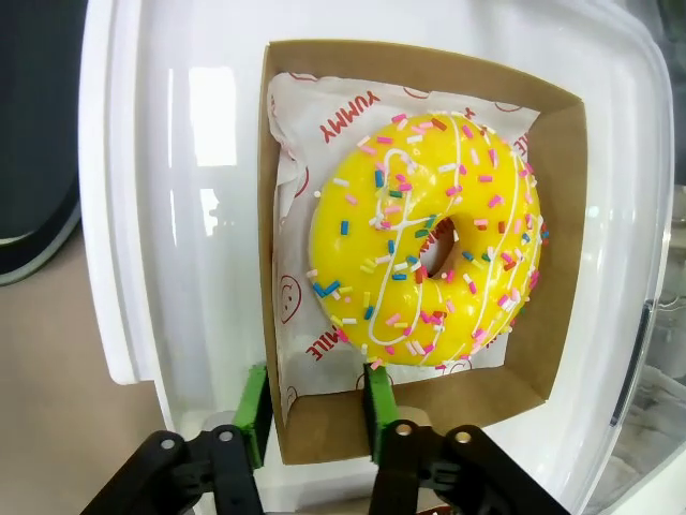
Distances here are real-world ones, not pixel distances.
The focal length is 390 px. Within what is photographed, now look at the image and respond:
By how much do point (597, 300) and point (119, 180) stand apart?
0.836 feet

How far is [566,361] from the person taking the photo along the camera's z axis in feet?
0.686

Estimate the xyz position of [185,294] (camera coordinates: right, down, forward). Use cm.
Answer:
(-5.8, 1.1, 13.4)

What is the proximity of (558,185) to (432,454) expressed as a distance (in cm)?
12.2

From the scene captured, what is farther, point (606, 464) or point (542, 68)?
point (606, 464)

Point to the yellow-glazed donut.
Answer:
(423, 241)

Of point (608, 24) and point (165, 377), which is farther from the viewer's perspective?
point (608, 24)

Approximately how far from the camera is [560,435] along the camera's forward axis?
22.8 centimetres

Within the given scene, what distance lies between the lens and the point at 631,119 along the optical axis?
0.185 meters

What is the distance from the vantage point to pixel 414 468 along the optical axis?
0.087 meters

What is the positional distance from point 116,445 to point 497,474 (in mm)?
160

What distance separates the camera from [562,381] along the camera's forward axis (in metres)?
0.213

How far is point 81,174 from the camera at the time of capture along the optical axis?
9.9 cm

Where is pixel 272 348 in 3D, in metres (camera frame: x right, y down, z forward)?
(-0.023, 0.027, 0.124)

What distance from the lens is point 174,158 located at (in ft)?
0.403

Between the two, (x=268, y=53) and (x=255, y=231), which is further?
(x=255, y=231)

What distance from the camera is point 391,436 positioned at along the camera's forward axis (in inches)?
4.00

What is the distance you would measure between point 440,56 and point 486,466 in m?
0.125
